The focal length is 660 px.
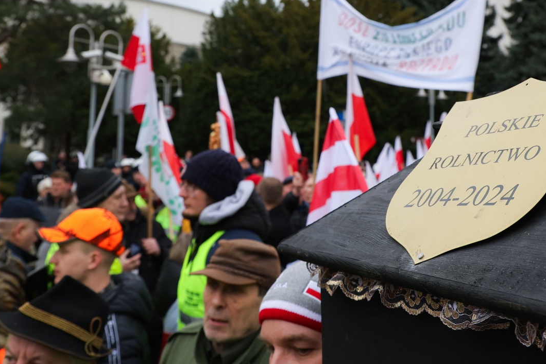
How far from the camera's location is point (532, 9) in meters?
26.1

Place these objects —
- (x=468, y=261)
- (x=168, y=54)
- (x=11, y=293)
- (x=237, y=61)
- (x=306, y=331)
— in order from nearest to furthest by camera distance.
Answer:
1. (x=468, y=261)
2. (x=306, y=331)
3. (x=11, y=293)
4. (x=237, y=61)
5. (x=168, y=54)

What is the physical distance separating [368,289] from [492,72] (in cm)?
2917

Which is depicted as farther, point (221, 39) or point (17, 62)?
point (221, 39)

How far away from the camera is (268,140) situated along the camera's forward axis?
32.5 meters

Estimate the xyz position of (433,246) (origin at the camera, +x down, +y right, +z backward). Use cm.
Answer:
(10, 26, -106)

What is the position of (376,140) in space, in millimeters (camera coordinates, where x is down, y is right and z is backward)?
(-1934, 4855, -30566)

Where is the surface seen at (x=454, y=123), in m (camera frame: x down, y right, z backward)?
(-0.12, 0.36, -1.31)

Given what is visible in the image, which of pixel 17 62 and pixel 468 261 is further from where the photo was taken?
pixel 17 62

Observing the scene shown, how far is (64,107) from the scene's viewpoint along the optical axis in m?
30.1

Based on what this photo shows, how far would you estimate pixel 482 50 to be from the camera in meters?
30.5

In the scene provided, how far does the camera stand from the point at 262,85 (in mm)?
32670

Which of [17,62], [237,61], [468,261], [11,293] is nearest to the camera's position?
[468,261]

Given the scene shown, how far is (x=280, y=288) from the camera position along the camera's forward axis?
1992 millimetres

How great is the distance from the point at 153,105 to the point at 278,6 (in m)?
31.3

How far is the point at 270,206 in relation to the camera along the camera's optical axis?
625 cm

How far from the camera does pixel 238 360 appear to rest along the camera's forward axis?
267 cm

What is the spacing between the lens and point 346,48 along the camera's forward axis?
696cm

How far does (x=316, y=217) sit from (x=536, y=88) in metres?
3.21

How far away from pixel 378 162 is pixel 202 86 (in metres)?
28.4

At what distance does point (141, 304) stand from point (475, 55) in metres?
4.12

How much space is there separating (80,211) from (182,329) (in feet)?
3.44

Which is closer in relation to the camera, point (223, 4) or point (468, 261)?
point (468, 261)
